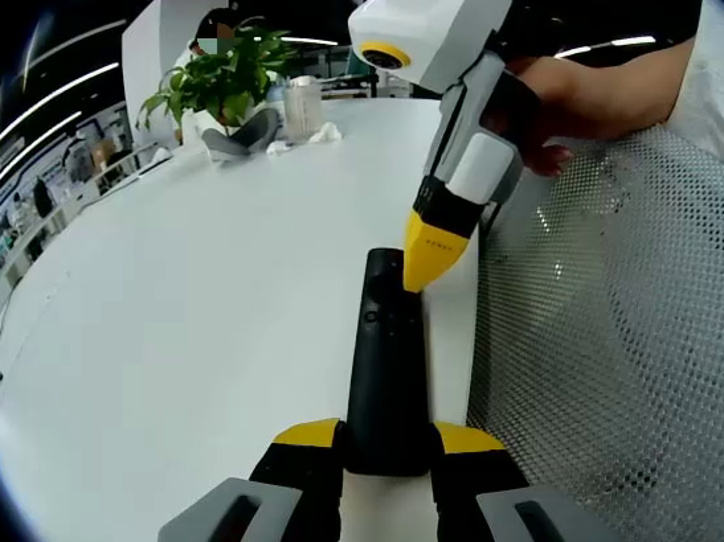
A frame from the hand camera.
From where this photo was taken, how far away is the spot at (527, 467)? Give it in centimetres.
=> Approximately 9.8 centimetres.
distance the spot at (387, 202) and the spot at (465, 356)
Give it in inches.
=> Approximately 7.8 inches.
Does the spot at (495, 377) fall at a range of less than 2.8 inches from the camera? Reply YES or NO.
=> NO.
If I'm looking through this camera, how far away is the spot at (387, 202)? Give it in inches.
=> Approximately 11.8 inches.
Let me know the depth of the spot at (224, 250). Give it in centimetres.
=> Approximately 25.5 centimetres.
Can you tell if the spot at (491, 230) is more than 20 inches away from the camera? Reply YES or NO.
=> NO.
